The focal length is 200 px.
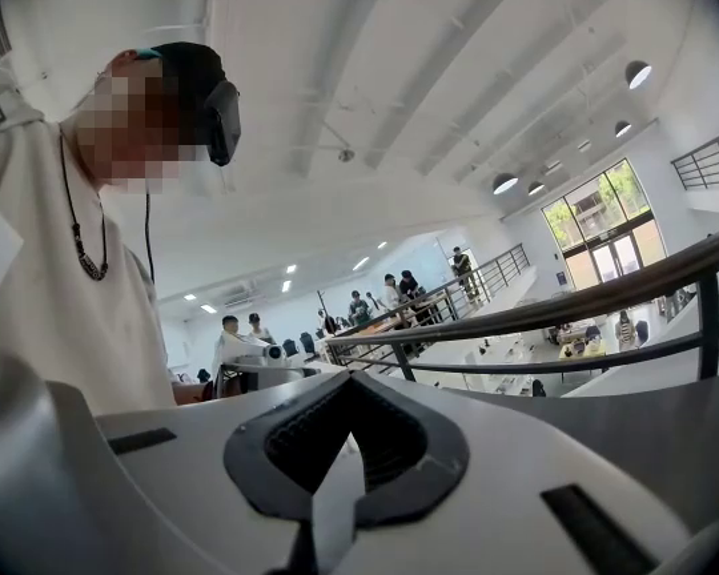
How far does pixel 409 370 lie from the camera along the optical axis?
1251 millimetres

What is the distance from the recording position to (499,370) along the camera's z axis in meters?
0.667

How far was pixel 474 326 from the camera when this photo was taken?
692 millimetres

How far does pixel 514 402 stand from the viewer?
0.484 m
